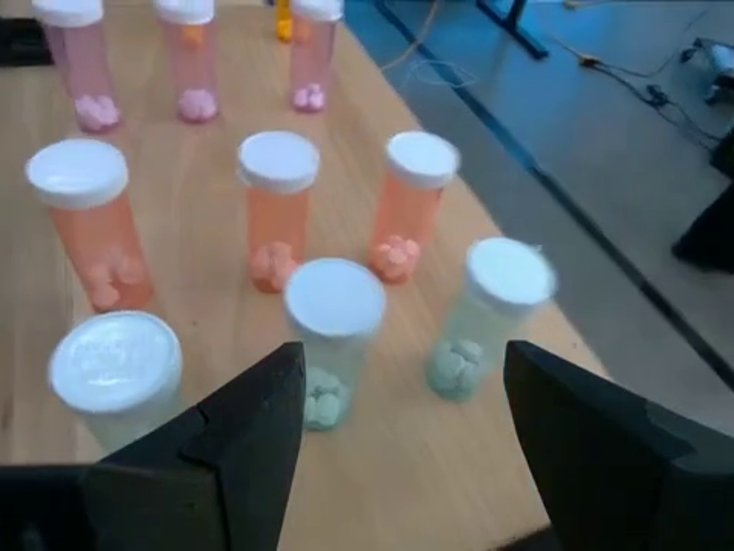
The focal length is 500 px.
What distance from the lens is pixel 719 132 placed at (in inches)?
100.08

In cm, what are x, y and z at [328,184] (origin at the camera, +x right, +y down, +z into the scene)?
(-2.0, -4.7, 25.5)

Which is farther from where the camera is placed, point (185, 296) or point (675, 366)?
point (675, 366)

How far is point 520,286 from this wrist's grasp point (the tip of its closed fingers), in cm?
5.1

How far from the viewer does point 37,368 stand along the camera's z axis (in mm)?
320

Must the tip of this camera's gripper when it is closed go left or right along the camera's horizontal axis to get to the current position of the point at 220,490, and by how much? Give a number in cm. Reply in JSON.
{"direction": "left", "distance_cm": 2.8}

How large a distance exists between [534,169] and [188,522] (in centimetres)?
219.3

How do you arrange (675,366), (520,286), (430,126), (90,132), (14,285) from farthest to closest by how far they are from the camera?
(430,126)
(675,366)
(14,285)
(90,132)
(520,286)

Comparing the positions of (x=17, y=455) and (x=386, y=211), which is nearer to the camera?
(x=386, y=211)

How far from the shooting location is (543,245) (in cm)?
175.9

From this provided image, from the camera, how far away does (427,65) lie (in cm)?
255.1

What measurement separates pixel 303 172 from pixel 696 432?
5.10 inches

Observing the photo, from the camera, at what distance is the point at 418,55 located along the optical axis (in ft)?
8.529

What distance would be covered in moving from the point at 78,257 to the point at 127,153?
0.101 m

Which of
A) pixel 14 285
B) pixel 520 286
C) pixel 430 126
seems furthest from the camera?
pixel 430 126

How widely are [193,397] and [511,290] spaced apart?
0.112 m

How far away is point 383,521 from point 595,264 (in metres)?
1.774

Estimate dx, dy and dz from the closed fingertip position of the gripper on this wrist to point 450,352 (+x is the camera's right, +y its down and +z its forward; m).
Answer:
(0.019, 0.009, 0.067)

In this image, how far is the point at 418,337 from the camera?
20.2 cm

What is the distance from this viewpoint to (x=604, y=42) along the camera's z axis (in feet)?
10.177

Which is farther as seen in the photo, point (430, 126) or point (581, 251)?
point (430, 126)

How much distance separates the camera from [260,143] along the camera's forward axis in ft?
0.553

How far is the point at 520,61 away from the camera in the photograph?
8.953 ft

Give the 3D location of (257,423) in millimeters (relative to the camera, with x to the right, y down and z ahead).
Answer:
(-16, 21, 71)

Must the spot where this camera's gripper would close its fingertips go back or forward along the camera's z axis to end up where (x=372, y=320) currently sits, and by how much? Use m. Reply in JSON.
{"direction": "forward", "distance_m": 0.020}

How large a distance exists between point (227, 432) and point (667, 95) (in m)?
3.323

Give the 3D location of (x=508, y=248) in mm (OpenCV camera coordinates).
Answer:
(43, -8, 152)
